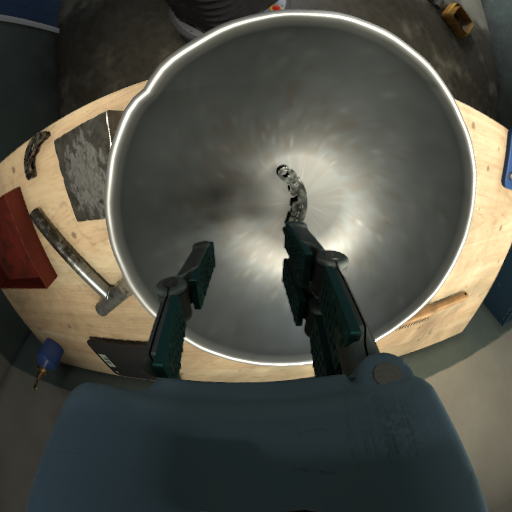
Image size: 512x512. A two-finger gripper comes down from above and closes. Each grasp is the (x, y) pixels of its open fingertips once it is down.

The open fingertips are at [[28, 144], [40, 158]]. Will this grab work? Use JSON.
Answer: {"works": true}

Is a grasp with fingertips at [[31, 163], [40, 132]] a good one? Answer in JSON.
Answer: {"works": false, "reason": "too_narrow"}

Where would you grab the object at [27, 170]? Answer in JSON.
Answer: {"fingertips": [[27, 141], [42, 158]]}

